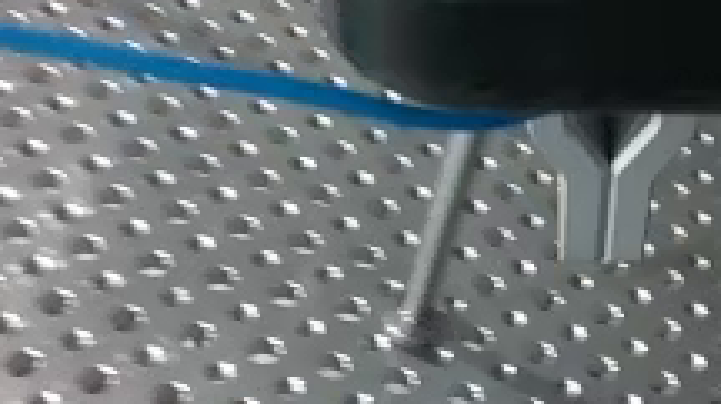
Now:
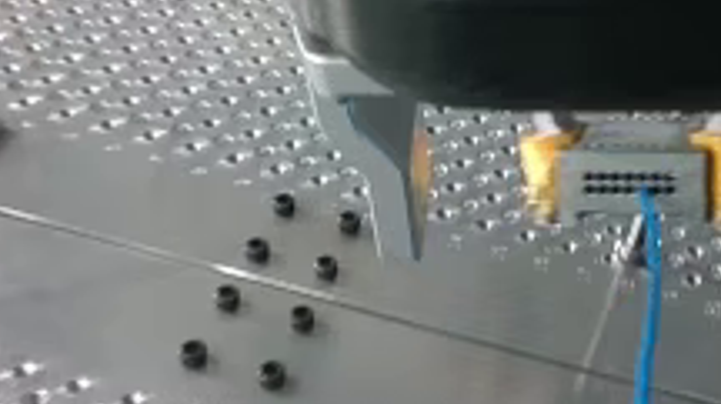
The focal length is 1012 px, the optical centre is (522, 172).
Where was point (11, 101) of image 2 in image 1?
out of view
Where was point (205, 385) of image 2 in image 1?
out of view
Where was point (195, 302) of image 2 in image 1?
out of view
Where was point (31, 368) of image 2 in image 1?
out of view
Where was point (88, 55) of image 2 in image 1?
out of view
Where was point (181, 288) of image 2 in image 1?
out of view
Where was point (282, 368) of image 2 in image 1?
out of view
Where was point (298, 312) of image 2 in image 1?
out of view
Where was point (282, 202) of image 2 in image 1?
out of view
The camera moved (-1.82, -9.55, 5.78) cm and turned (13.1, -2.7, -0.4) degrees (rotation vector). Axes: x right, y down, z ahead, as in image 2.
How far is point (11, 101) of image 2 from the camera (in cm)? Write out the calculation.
In image 1: out of view, so can't triangulate
Depth by eye ~ 47.0 cm
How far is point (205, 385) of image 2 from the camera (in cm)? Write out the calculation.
In image 1: out of view, so can't triangulate
Depth by eye ~ 36.9 cm
